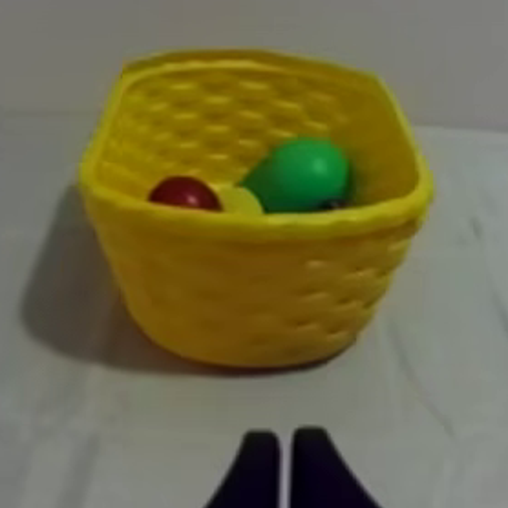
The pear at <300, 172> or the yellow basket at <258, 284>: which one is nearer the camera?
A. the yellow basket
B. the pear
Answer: A
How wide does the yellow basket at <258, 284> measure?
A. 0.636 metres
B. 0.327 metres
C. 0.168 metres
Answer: C
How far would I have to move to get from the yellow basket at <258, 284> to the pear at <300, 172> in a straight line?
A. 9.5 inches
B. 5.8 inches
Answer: B
